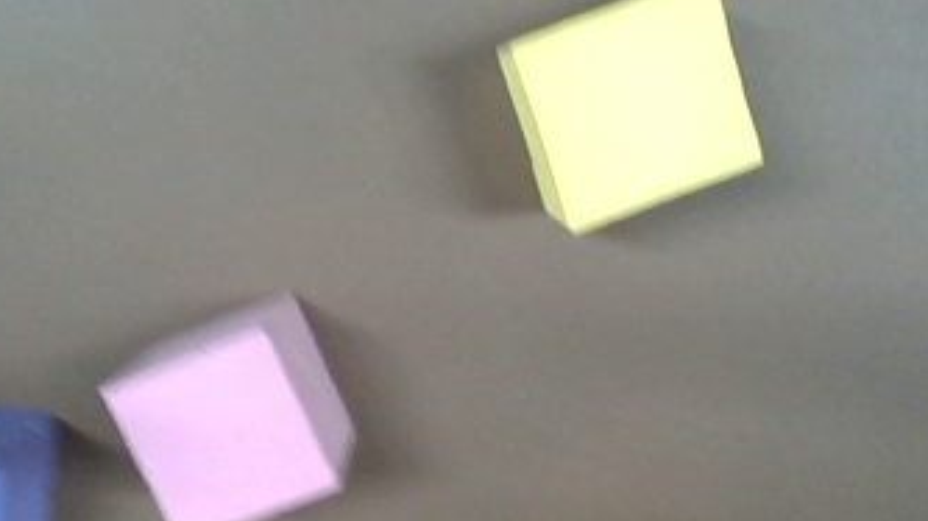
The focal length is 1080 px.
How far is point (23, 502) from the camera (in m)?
0.400
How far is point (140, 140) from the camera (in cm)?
39.5
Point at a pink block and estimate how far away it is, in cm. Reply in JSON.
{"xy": [229, 413], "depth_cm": 35.8}
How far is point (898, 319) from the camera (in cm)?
40.6
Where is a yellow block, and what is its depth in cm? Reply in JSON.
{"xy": [625, 90], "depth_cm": 32.8}
